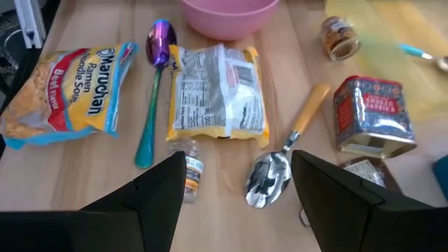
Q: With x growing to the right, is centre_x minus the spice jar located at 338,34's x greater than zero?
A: no
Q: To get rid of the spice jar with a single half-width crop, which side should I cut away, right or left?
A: right
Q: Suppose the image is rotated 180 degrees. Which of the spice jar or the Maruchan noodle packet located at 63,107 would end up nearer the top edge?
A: the Maruchan noodle packet
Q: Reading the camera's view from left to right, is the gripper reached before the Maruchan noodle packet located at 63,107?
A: no
